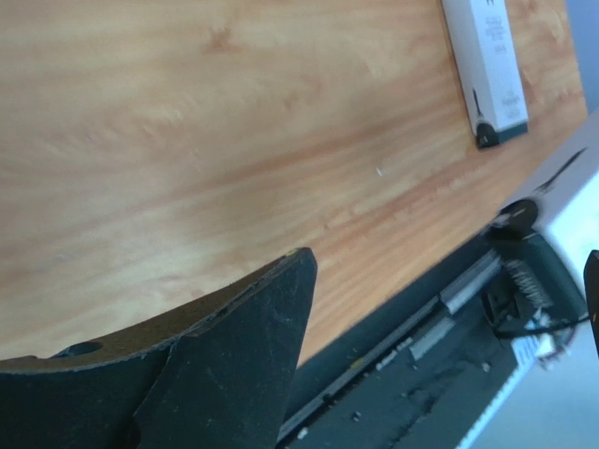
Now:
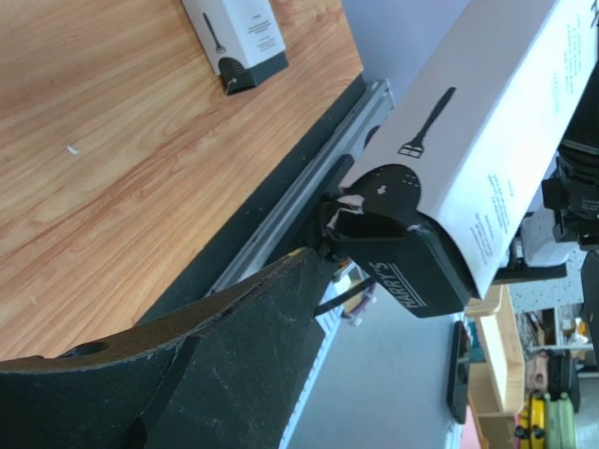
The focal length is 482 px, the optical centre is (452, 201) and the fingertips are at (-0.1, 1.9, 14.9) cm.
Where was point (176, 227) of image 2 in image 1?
[425, 239]
